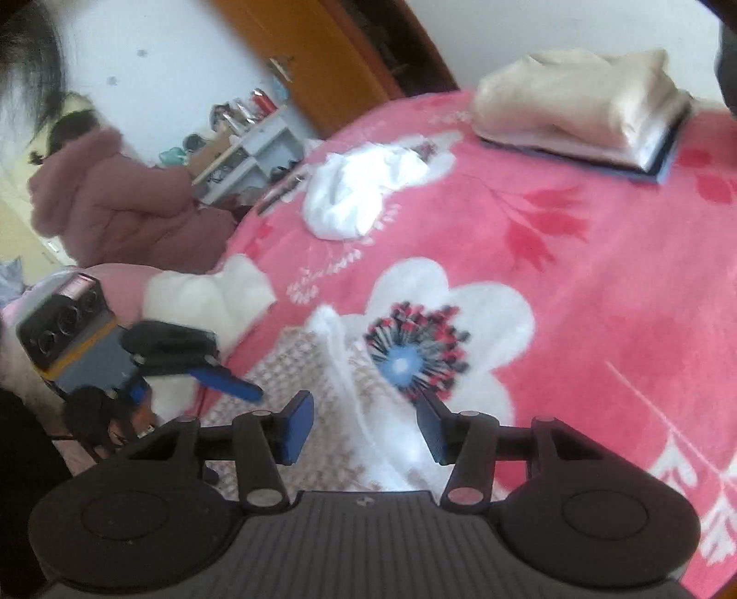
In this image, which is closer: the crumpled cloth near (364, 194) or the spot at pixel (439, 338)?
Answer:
The spot at pixel (439, 338) sits closer.
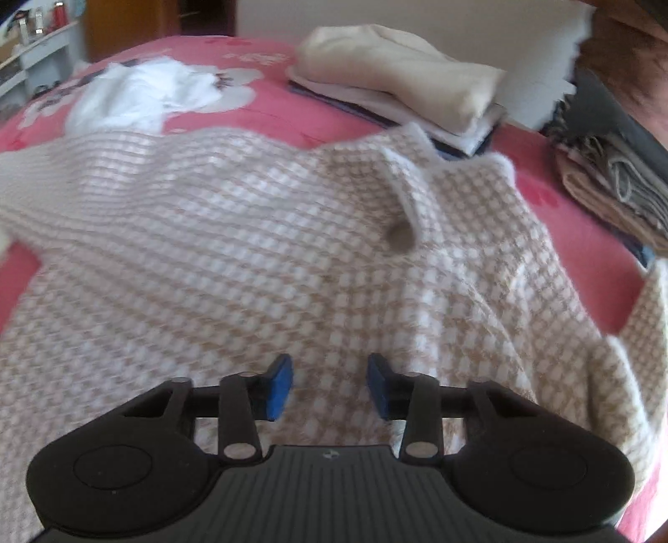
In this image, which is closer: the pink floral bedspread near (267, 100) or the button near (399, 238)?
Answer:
The button sits closer.
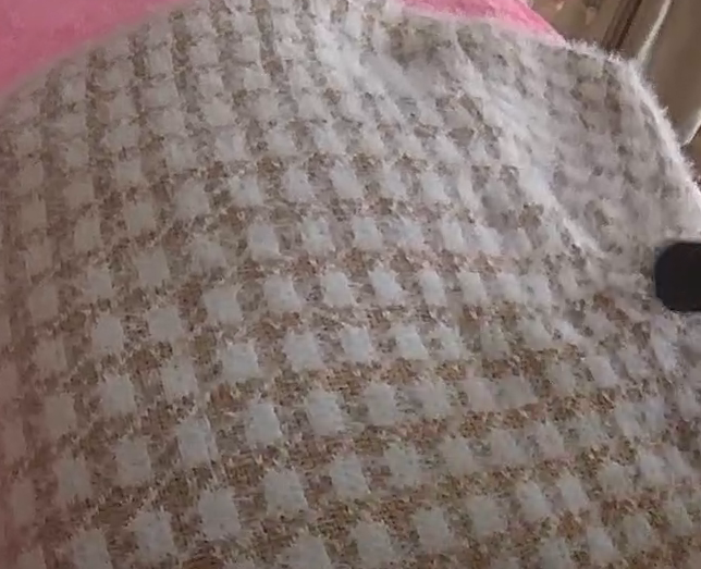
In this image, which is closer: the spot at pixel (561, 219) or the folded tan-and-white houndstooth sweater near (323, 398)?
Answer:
The folded tan-and-white houndstooth sweater near (323, 398) sits closer.
